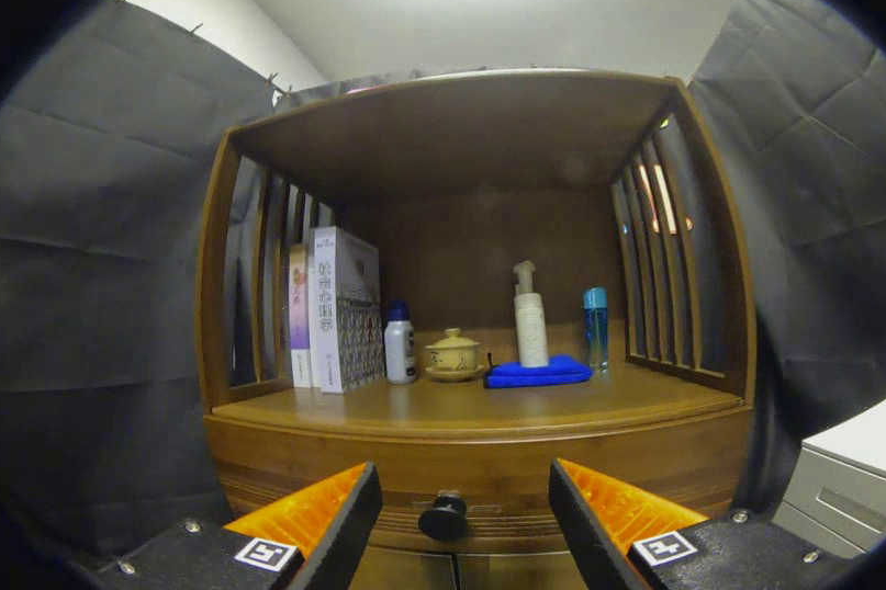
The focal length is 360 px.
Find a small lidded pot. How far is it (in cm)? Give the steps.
Pixel: (452, 354)
Edges: (424, 355), (485, 355)
Size in the image = 485 - 424 = 61 px
Physical size: about 8.9 cm
Distance = focal length * physical size / size in the image = 360 * 8.9 / 61 = 52.5 cm
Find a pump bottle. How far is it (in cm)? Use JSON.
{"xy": [529, 317], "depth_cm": 52.3}
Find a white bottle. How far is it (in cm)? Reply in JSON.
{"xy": [400, 344], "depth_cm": 49.8}
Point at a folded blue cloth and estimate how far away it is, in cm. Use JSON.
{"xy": [539, 373], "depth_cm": 44.1}
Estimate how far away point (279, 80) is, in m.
1.160
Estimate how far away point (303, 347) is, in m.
0.471
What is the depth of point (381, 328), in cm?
59.1
